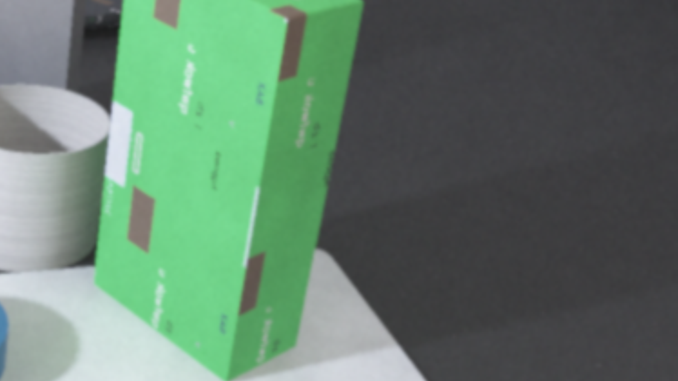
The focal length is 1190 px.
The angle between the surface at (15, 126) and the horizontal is 89°.
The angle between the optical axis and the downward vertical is 62°.
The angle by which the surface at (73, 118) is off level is 89°.
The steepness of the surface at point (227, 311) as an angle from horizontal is 89°.
